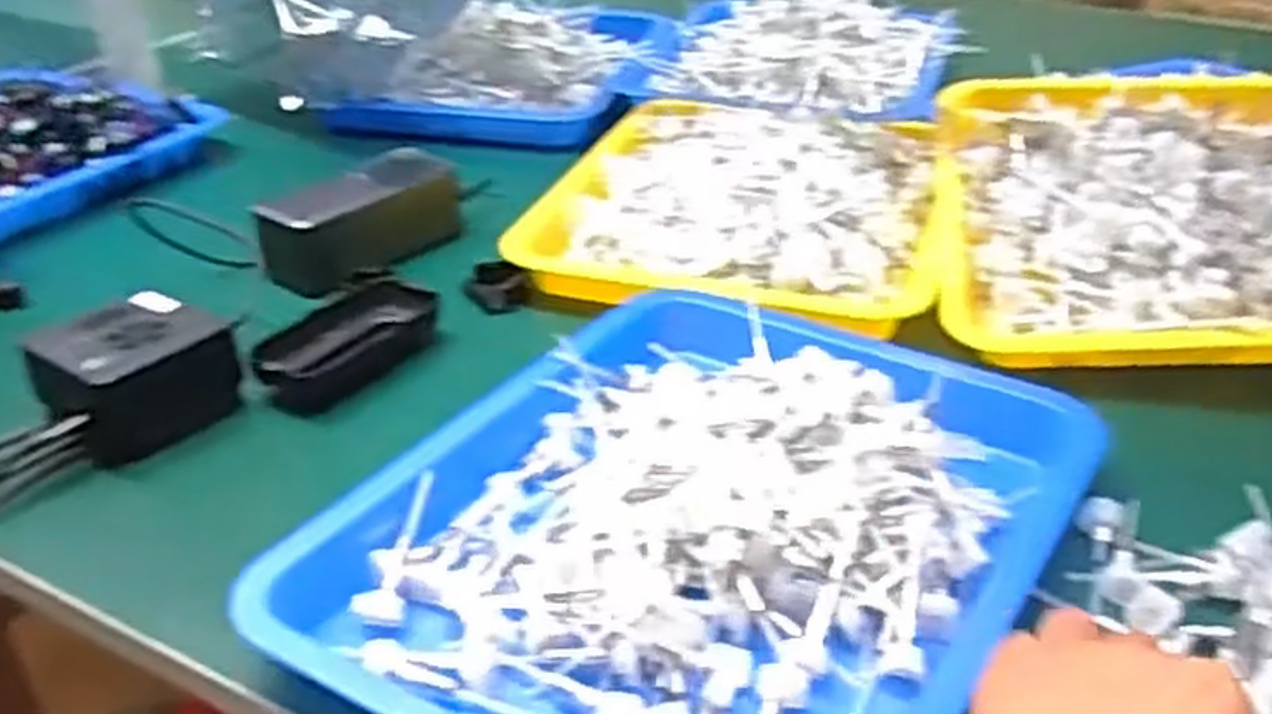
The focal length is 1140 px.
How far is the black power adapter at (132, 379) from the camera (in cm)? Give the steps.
Edges: (36, 398), (233, 324)
Physical size ≈ 10.7 cm
Apparent size = √((233 - 36)² + (398 - 324)²) = 210 px
Depth = focal length · physical size / apparent size = 1140 · 10.7 / 210 = 58.1 cm
